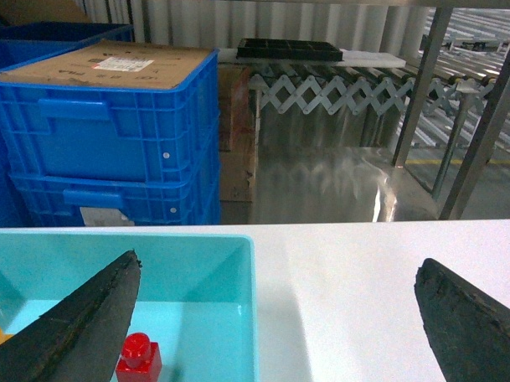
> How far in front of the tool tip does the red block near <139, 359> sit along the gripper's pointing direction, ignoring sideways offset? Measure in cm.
10 cm.
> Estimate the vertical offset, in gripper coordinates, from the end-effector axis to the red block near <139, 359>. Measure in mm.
The gripper should go 205 mm down.
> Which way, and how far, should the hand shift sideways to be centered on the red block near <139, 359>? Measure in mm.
Maybe 103 mm left.
